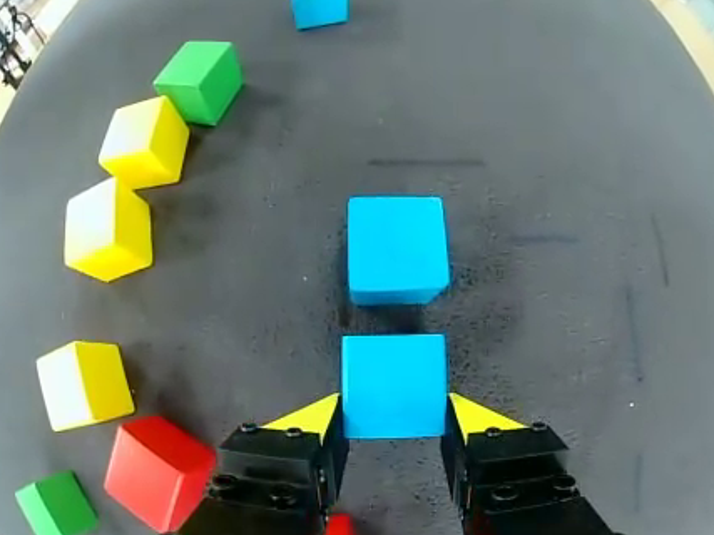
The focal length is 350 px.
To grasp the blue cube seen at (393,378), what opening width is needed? About 30mm
